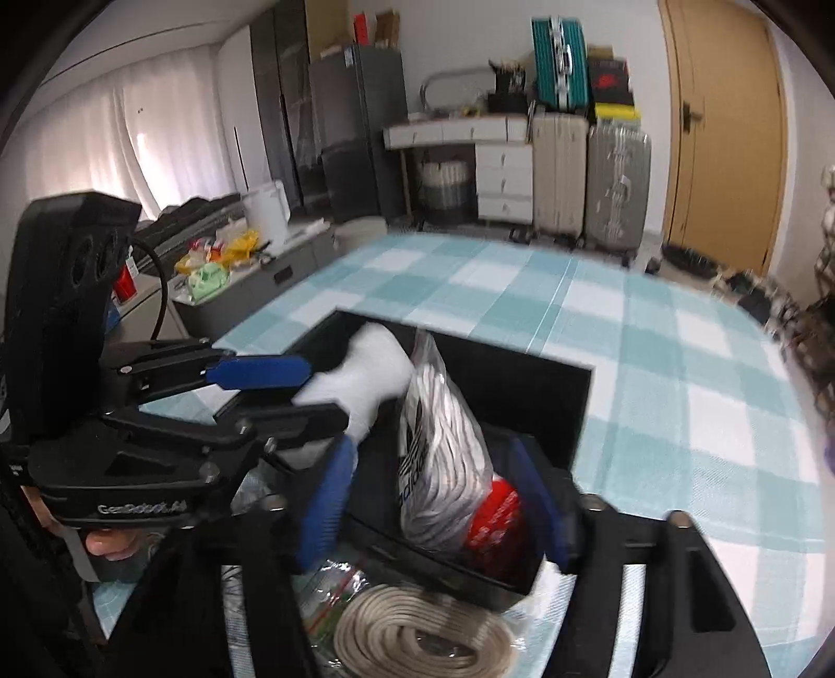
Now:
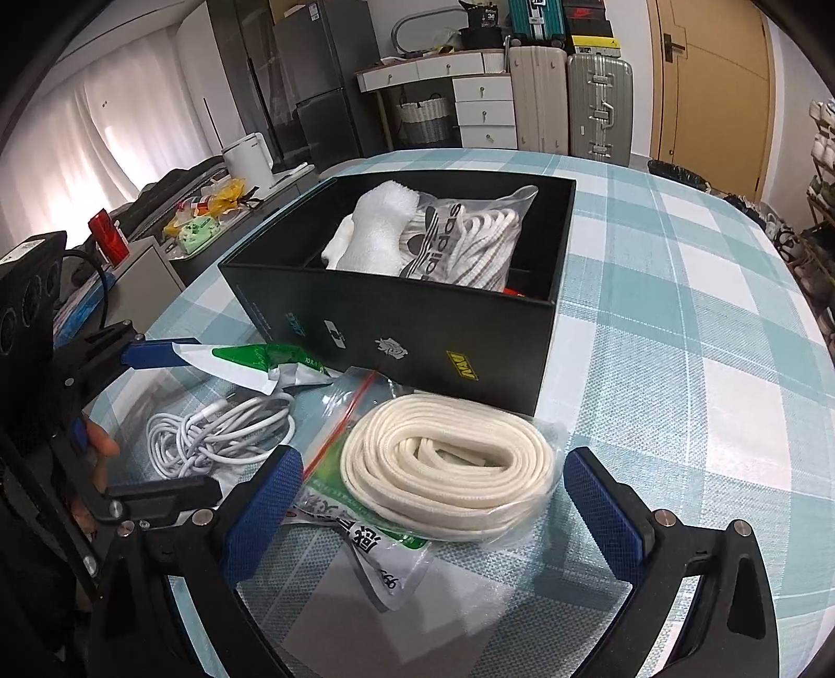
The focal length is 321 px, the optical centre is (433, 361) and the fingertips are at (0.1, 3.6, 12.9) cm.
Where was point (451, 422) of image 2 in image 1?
[430, 619]
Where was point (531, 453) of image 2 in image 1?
[495, 656]
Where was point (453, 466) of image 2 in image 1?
[431, 656]
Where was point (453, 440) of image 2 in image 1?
[431, 633]
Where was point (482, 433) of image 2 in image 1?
[457, 633]
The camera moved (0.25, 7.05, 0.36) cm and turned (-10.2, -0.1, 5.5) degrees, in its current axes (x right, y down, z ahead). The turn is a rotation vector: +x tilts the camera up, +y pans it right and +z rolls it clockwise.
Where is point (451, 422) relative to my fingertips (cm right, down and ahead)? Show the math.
Same point in image 1: (430, 619)
Lens distortion: too large to triangulate
Estimated depth ≈ 12.4 cm
Right of the camera = (x - centre x) · depth / focal length = (451 - 433) · 12.4 / 321 = 0.7 cm
Down from the camera = (y - centre y) · depth / focal length = (422 - 361) · 12.4 / 321 = 2.4 cm
Offset = (right, down, depth) - fingertips = (0.7, 2.4, 12.4) - (0.1, 3.6, 12.9) = (0.6, -1.2, -0.5) cm
Would the fingertips close on that exact spot? maybe
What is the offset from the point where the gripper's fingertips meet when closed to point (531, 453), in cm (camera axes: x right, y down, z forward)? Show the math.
Same point in image 1: (495, 656)
Lens distortion: too large to triangulate
Estimated depth ≈ 11.1 cm
Right of the camera ≈ 3.6 cm
Down from the camera ≈ 3.4 cm
Offset = (right, down, depth) - fingertips = (3.6, 3.4, 11.1) - (0.1, 3.6, 12.9) = (3.5, -0.2, -1.8) cm
Would the fingertips close on that exact spot? maybe
